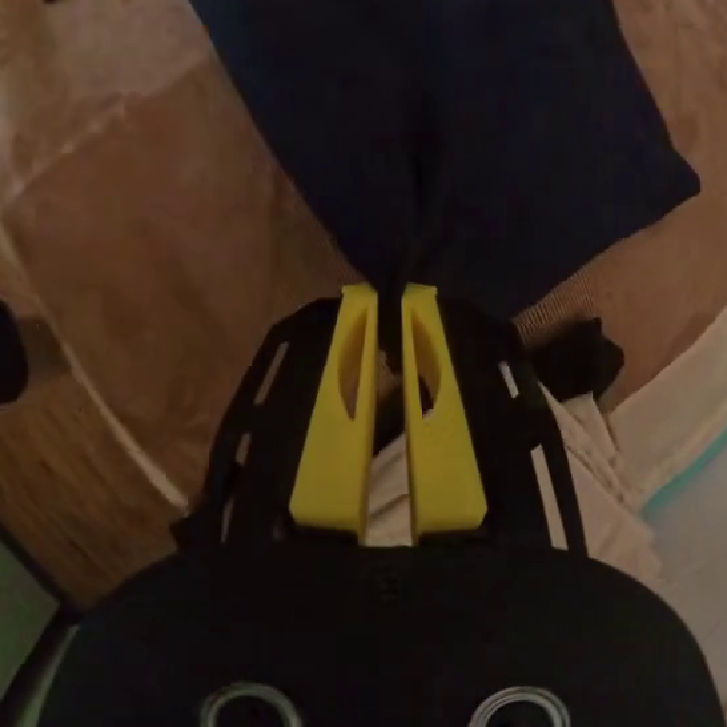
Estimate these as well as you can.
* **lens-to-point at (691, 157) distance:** 25.0 cm
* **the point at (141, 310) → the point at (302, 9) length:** 27.3 cm
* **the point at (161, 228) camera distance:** 25.5 cm
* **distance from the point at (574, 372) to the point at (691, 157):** 26.8 cm
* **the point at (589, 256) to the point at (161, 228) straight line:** 35.1 cm
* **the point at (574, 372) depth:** 27.7 cm
